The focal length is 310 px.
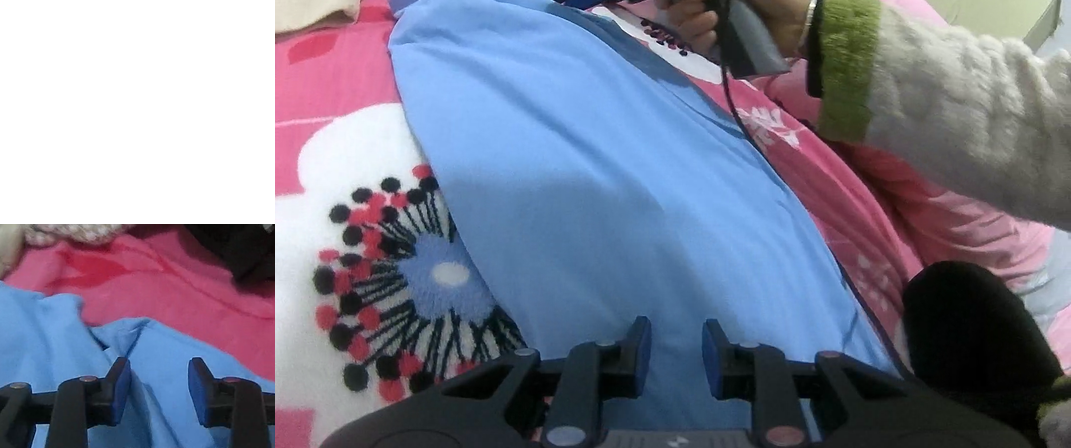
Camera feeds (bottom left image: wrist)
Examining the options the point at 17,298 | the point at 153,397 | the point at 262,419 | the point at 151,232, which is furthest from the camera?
the point at 151,232

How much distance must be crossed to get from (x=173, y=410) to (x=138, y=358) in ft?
0.145

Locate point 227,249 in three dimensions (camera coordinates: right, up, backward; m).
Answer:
(0.063, 0.059, -0.207)

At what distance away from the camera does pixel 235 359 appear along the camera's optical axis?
18.8 centimetres

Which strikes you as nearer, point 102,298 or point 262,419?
point 262,419

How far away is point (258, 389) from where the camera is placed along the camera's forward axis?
0.295ft

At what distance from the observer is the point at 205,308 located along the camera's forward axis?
0.708 feet

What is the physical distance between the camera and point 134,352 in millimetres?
203

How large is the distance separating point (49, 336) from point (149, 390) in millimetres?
72

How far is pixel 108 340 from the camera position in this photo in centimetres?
20.7

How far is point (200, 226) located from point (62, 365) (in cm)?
13.4

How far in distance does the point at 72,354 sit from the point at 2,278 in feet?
0.529

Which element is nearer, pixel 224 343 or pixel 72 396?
pixel 72 396

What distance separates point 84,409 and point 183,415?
97 millimetres

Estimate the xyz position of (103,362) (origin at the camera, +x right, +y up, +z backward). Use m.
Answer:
(-0.020, -0.016, -0.188)

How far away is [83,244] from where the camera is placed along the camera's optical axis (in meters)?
0.290

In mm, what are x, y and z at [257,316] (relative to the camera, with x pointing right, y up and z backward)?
(81, 12, -203)

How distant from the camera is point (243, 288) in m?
0.217

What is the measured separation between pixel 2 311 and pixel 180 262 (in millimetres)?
141

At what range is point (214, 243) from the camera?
215mm

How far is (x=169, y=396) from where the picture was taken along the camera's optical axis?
0.176m

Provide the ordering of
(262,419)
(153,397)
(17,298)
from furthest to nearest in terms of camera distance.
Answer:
(17,298) → (153,397) → (262,419)

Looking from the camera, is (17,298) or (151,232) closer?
(17,298)
